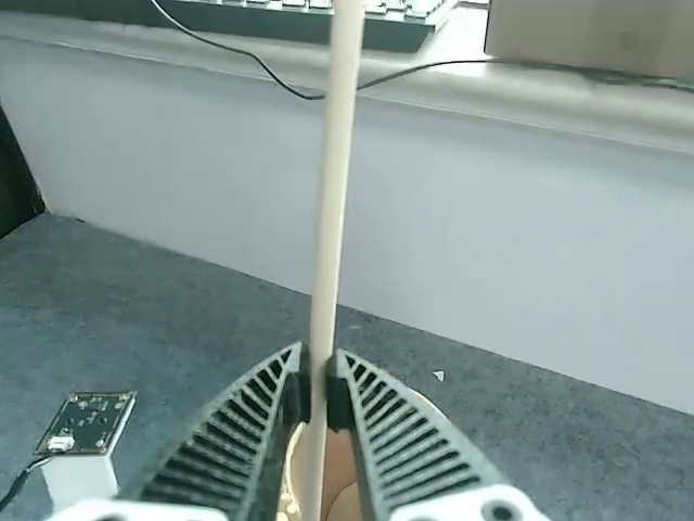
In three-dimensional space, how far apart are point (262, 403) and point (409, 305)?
42.8 cm.
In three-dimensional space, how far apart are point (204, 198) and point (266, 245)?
9.1 cm.
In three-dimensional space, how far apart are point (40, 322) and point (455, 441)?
56.7 cm.
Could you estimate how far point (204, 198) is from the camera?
57.3 cm.
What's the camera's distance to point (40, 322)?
52.7 cm.
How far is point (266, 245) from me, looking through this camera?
57.2 cm.
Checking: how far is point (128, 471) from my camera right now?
39.1 cm.
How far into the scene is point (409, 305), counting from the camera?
52.4 cm.
